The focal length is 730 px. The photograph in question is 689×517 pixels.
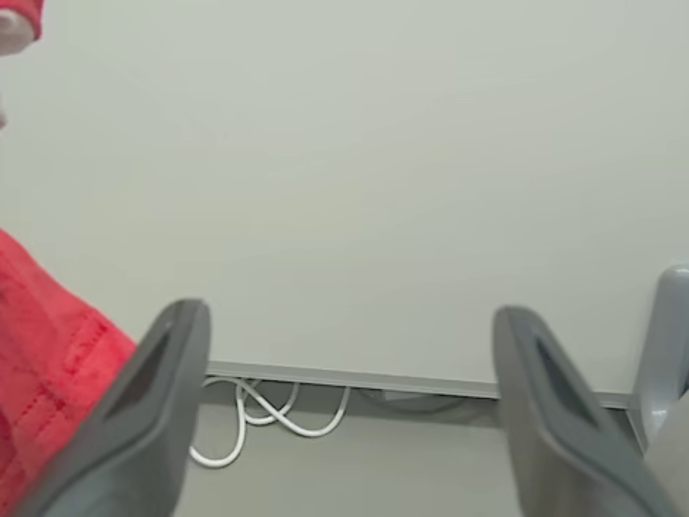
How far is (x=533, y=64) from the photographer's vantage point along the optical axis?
631 mm

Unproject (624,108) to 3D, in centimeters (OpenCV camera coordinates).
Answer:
(24.8, -13.3, 63.6)

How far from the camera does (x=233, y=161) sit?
2.331 feet

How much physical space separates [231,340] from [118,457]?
743 mm

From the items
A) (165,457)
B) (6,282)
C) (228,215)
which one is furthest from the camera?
(228,215)

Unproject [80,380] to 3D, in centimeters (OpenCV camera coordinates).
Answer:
(-6.3, 2.9, 17.1)

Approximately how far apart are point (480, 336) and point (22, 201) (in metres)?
0.504

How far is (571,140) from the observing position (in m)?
0.656

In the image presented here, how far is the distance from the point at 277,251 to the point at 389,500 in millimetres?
286

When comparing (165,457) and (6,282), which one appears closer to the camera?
(165,457)

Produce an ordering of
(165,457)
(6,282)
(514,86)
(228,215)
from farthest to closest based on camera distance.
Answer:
1. (228,215)
2. (514,86)
3. (6,282)
4. (165,457)

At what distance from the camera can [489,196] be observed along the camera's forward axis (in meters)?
0.691

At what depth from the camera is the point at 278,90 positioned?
672 mm

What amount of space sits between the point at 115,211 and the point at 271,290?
0.595 feet

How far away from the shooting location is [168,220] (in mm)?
752

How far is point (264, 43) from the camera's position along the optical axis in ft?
2.149

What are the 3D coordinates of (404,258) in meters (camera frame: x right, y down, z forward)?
(0.061, -0.001, 0.734)

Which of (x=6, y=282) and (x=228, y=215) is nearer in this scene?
(x=6, y=282)

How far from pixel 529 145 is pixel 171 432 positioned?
62.0 cm

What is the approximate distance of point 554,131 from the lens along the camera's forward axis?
655 millimetres

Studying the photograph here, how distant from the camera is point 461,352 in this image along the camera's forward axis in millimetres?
777

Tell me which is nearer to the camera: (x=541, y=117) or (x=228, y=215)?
(x=541, y=117)

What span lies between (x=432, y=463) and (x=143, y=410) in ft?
2.452
